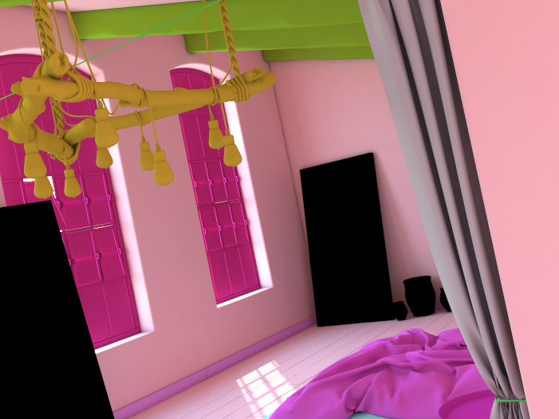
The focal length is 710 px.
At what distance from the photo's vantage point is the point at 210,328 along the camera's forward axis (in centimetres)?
821

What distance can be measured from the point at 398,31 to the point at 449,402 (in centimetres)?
214

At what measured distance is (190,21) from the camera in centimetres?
636

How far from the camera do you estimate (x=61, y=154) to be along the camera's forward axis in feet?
14.2

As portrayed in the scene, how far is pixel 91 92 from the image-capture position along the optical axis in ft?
10.0

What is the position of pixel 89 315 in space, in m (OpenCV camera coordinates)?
(-1.90, 1.05, 7.05)

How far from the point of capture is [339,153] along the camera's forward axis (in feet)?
32.3

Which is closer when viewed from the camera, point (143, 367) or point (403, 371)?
point (403, 371)

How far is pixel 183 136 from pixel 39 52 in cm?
226

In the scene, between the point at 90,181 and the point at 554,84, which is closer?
the point at 554,84

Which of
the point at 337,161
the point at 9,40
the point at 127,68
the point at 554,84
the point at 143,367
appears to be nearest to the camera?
the point at 554,84

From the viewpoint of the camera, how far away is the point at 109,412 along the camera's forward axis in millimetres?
6102

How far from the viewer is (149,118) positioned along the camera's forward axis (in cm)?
422

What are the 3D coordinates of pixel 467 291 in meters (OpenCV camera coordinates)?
(0.81, 0.35, 3.09)

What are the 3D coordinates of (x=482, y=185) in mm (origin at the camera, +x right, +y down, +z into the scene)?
(791, -96, 2784)

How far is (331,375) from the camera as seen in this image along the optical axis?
544 centimetres

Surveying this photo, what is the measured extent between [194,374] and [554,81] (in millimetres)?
6025

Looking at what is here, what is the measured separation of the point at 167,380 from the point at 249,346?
1519mm

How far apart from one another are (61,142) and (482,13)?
2.61 meters

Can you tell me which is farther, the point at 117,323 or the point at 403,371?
the point at 117,323

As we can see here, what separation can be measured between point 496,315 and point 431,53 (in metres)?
1.08

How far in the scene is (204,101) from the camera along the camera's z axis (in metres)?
3.81

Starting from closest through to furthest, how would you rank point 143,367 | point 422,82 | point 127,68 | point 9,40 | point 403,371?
point 422,82 → point 403,371 → point 9,40 → point 143,367 → point 127,68
